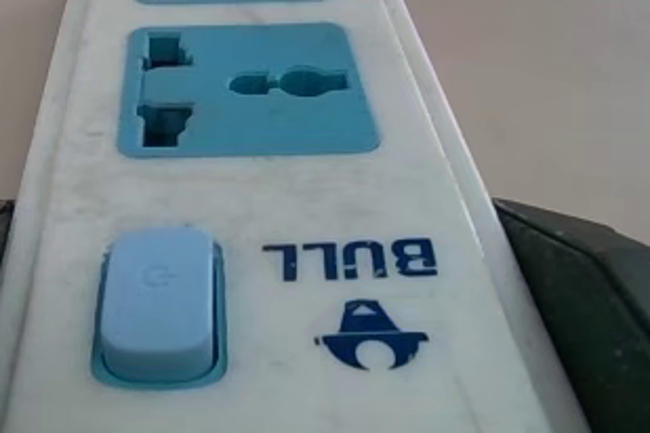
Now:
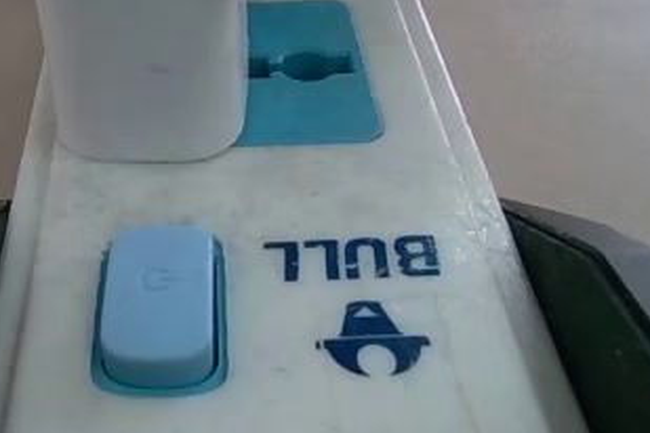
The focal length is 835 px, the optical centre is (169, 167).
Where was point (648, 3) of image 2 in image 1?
out of view
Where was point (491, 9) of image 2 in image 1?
out of view
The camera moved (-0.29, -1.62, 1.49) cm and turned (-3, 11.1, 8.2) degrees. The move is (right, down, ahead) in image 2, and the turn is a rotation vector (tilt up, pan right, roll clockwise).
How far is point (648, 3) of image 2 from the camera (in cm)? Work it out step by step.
In image 1: out of view, so can't triangulate
Depth: about 17.7 cm
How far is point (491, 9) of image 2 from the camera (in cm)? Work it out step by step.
In image 1: out of view, so can't triangulate
Depth: about 17.6 cm
